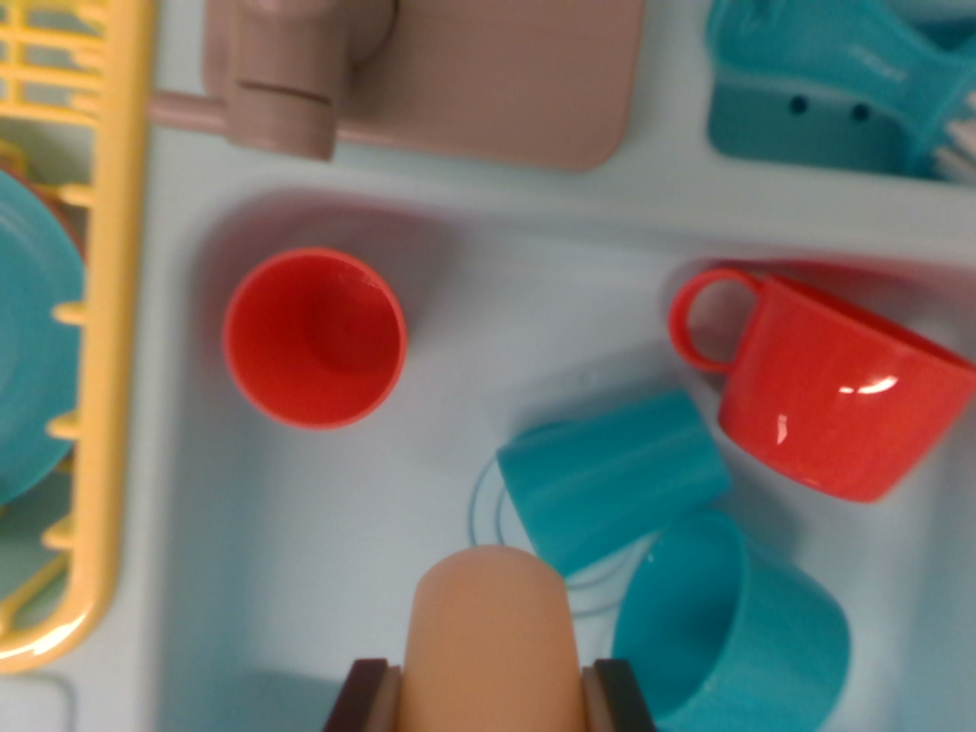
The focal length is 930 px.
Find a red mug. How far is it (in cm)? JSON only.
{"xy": [831, 389], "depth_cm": 22.0}
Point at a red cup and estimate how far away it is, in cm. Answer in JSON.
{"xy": [316, 339], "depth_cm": 26.0}
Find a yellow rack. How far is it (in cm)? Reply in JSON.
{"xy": [107, 336], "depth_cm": 19.6}
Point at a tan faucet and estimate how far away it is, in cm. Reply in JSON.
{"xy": [298, 84], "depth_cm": 14.6}
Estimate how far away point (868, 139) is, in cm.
23.6
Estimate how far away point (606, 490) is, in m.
0.237
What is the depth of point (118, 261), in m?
0.194
